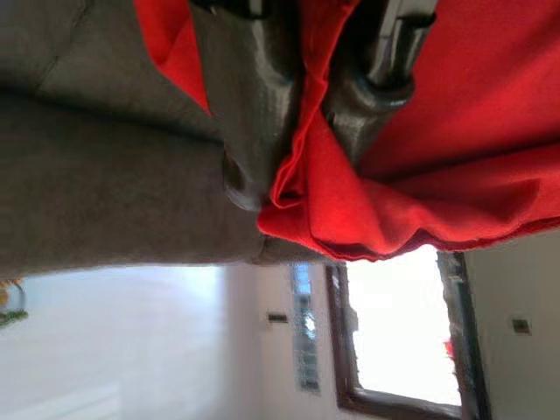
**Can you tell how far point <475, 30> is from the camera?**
2.9 inches

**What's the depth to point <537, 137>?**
3.6 inches

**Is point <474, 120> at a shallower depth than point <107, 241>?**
yes

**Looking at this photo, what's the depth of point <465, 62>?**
3.1 inches

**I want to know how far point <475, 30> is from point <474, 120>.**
0.9 inches

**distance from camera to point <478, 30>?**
2.9 inches

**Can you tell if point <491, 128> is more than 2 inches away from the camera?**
yes

